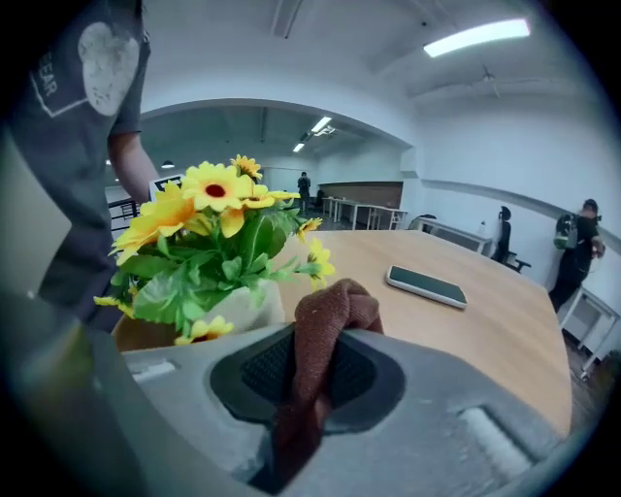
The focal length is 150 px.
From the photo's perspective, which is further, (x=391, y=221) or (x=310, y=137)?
(x=310, y=137)

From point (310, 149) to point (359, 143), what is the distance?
8.935 feet

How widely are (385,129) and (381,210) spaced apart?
193.9cm

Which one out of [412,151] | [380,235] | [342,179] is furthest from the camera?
[342,179]

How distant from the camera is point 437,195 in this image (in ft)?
7.55

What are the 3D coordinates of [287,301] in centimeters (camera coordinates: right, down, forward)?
(-4.1, 8.6, 23.3)

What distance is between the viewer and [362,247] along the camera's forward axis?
0.49 metres

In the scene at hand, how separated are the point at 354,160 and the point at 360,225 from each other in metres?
2.25

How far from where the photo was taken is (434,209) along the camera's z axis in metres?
2.42

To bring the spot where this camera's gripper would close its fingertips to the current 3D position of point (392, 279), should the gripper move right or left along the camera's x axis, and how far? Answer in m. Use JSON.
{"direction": "right", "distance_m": 0.167}

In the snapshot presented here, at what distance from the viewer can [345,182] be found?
16.111 ft

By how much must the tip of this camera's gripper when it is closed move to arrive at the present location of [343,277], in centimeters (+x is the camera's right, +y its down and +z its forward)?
(7.3, 0.5, 19.6)

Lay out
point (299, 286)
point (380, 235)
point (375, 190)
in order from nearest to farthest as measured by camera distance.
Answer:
point (299, 286)
point (380, 235)
point (375, 190)

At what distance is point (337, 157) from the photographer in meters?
5.20

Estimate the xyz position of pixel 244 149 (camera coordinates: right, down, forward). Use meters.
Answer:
(-2.881, -4.225, 5.098)

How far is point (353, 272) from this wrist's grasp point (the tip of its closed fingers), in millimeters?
240

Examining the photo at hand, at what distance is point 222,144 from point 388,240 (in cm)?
717.8

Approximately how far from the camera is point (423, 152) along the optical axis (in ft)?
7.43

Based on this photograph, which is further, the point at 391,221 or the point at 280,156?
the point at 280,156

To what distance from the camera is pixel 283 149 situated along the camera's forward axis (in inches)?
218.44

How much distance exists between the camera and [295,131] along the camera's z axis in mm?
4697

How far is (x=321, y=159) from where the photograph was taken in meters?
6.13

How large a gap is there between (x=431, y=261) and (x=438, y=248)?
0.25 metres

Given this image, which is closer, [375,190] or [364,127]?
[364,127]

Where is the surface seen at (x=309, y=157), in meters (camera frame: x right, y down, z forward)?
(-0.166, -4.149, 5.966)

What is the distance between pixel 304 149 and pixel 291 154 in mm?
633

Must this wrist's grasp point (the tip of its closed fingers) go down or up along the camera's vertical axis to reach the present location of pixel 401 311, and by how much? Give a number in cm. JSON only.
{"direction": "down", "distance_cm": 4.6}
